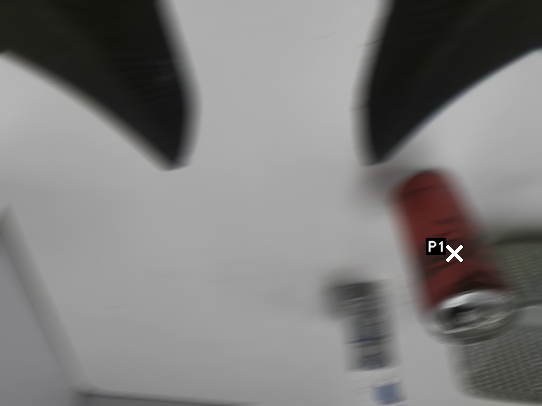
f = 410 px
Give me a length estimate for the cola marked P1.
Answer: 0.147 m
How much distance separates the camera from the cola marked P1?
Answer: 0.286 m
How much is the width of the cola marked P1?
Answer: 0.054 m
